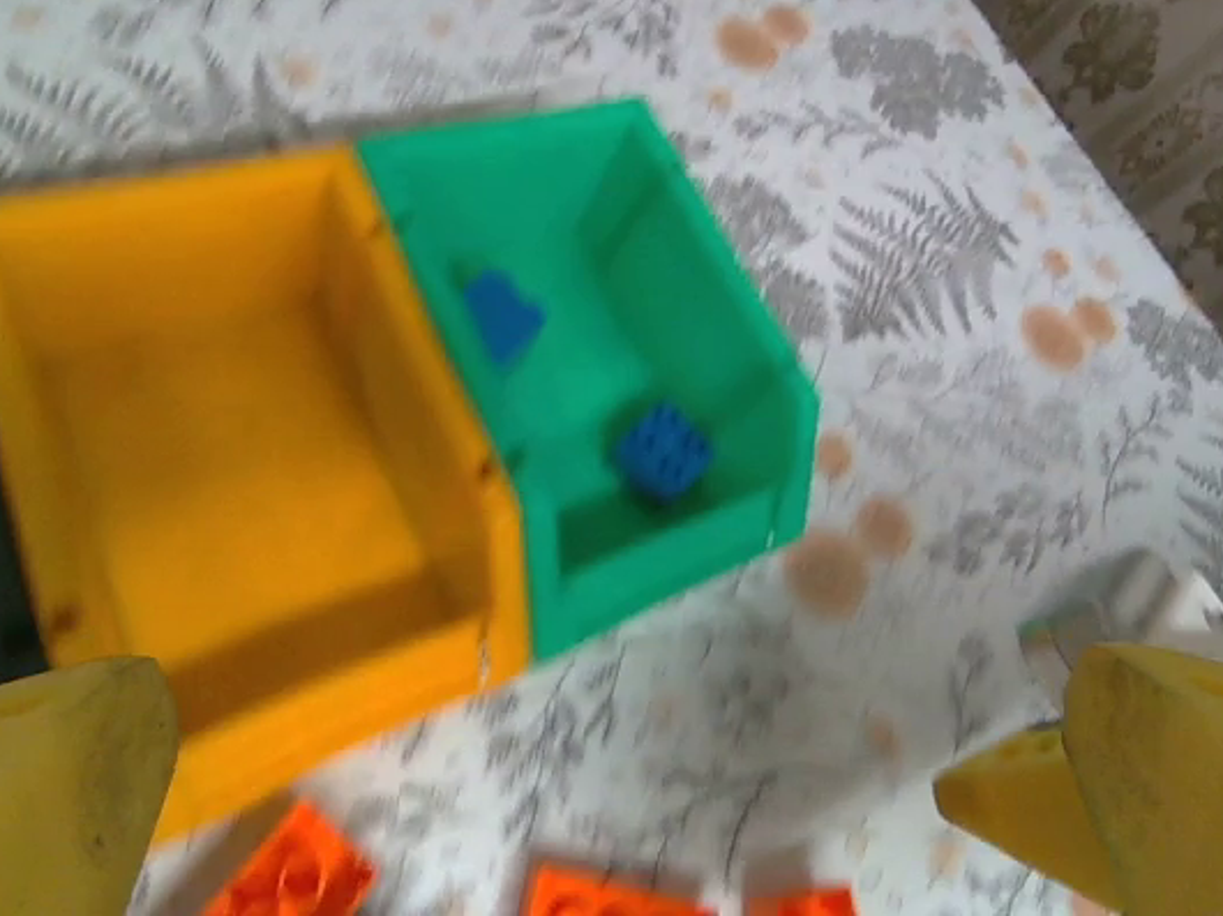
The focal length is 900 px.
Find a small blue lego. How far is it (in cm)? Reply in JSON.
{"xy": [663, 455], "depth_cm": 35.4}
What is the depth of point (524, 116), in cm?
33.3
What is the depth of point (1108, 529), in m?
0.44
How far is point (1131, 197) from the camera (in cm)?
63.2
